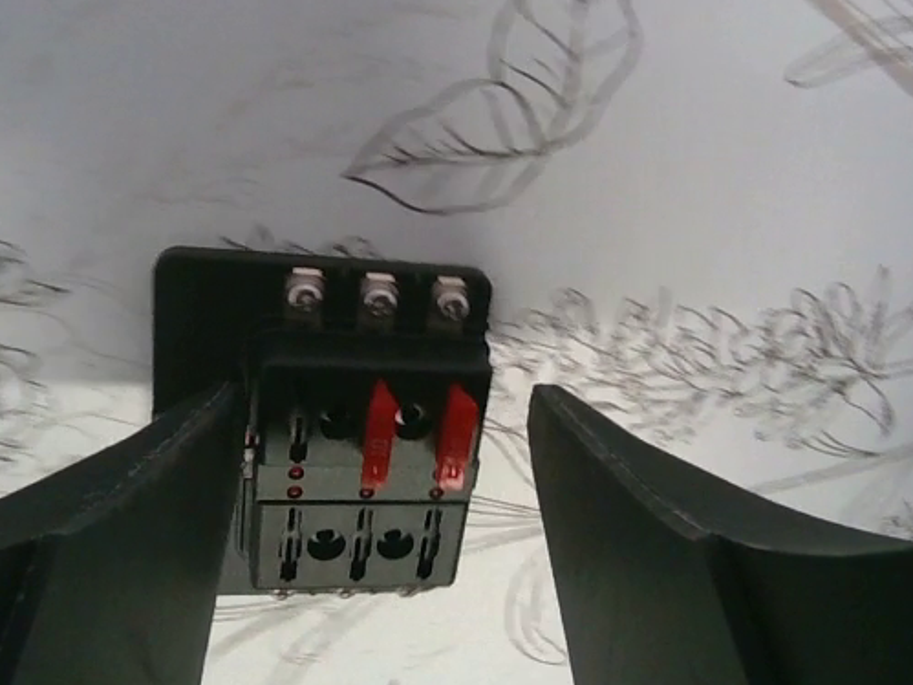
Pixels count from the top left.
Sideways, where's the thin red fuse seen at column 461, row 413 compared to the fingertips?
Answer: right: 2.0 centimeters
